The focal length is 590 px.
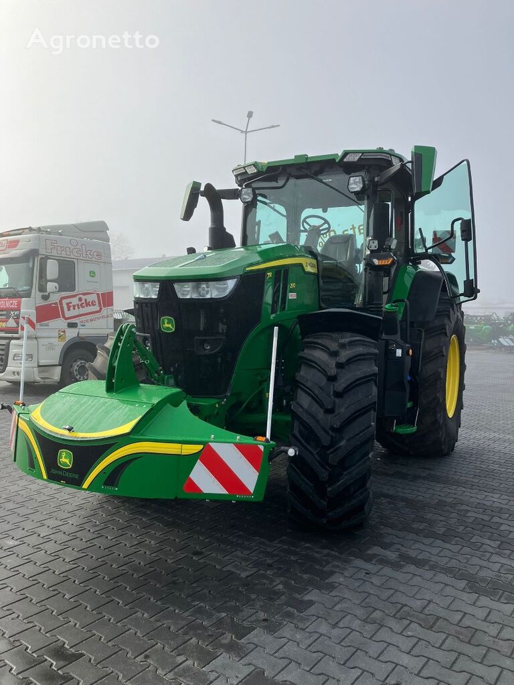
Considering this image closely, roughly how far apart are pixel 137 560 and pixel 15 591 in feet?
2.24

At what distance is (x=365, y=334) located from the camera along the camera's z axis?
4.09 metres

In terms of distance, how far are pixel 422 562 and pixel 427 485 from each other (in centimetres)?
163

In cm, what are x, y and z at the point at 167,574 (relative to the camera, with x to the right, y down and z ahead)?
(-50, 129, 328)

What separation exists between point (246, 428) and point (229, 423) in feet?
0.48

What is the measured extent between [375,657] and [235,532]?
1508mm

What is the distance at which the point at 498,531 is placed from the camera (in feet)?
13.2

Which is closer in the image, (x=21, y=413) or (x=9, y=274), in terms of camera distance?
(x=21, y=413)

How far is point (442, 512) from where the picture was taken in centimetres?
438

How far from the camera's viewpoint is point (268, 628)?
273 cm

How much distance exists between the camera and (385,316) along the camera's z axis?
4.65m

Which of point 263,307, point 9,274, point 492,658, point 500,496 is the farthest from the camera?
point 9,274

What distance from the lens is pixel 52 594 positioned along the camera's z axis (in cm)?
304

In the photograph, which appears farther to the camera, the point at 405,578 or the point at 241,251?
the point at 241,251

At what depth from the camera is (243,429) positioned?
4.31 meters

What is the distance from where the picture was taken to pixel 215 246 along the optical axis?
5.22m

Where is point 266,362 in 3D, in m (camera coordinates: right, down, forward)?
(0.06, 0.14, 4.22)

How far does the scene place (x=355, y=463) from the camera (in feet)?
11.5

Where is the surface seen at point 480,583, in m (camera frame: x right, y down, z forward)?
(1.23, 1.32, 3.23)

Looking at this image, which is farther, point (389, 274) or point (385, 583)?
point (389, 274)

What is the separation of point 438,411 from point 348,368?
2217mm

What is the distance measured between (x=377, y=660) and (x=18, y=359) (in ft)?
28.1

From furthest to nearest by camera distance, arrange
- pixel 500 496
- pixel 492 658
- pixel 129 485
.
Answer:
pixel 500 496 > pixel 129 485 > pixel 492 658
